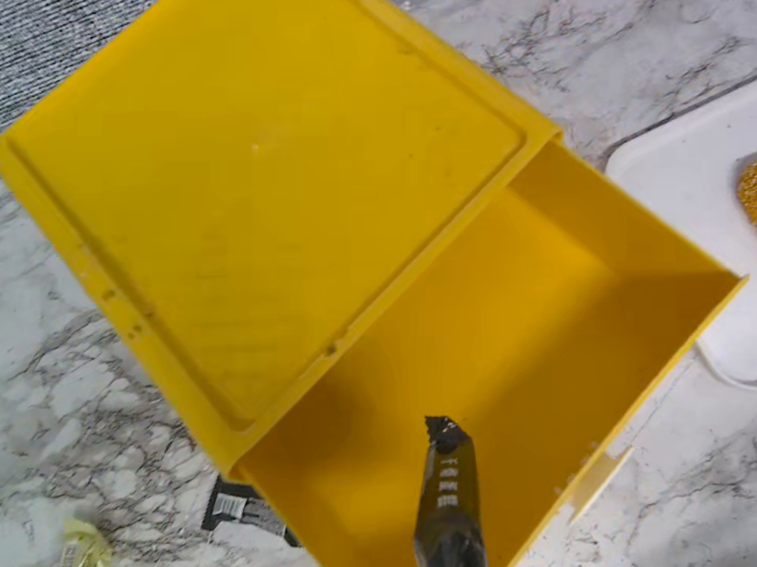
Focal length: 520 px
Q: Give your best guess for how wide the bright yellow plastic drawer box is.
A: approximately 7.1 inches
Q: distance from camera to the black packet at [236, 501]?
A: approximately 15.4 inches
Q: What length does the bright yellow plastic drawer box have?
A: approximately 10.9 inches
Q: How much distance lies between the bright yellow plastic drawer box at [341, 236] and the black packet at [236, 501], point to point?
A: approximately 10.2 inches
